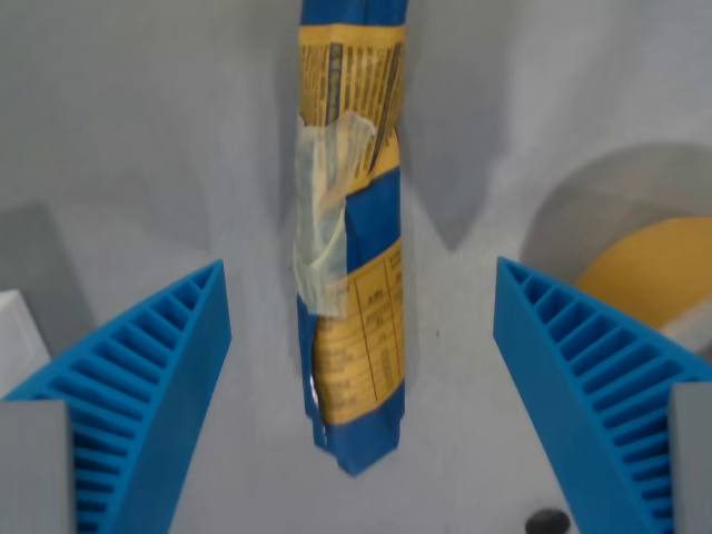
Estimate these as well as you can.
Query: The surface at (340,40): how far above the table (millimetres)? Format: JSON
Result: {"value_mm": 35}
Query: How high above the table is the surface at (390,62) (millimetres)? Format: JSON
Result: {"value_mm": 33}
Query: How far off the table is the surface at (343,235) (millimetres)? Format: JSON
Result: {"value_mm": 33}
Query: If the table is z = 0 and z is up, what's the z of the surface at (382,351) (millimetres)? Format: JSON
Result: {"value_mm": 27}
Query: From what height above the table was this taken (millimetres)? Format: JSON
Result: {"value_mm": 214}
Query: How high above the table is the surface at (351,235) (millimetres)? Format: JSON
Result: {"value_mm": 31}
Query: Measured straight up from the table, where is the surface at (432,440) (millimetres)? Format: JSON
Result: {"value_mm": 0}
